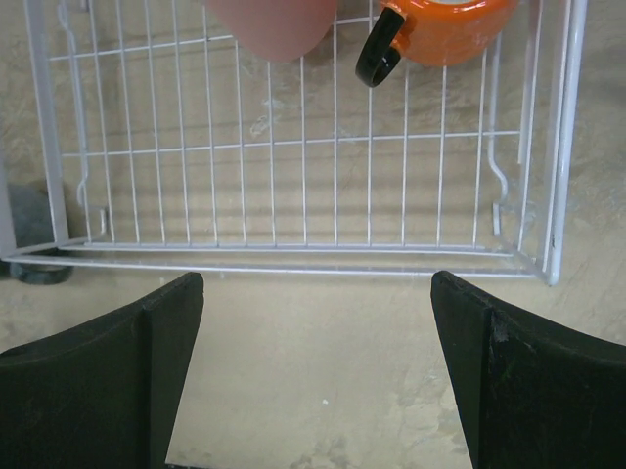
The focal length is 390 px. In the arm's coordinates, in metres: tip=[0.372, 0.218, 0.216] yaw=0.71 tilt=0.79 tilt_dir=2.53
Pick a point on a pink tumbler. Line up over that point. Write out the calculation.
Pink tumbler: at (275, 23)
Going straight down, the gripper lands at: (374, 228)
Error right in the picture ≈ -0.050 m
Error up in the picture ≈ 0.138 m
Picture right, in the arm's axes = (cos(yaw), sin(yaw)) = (cos(0.71), sin(0.71)) = (0.758, 0.652)
Picture up, in the arm's axes = (-sin(yaw), cos(yaw)) = (-0.652, 0.758)
Move = error right × picture right + error up × picture up = -0.050 × (0.758, 0.652) + 0.138 × (-0.652, 0.758) = (-0.128, 0.072) m
Target = tip + move = (0.372, 0.218) + (-0.128, 0.072) = (0.244, 0.290) m
Distance to move = √((-0.128)² + 0.072²) = 0.147 m
Lined up before moving (within 0.02 m)? 0.147 ≥ 0.02, so no
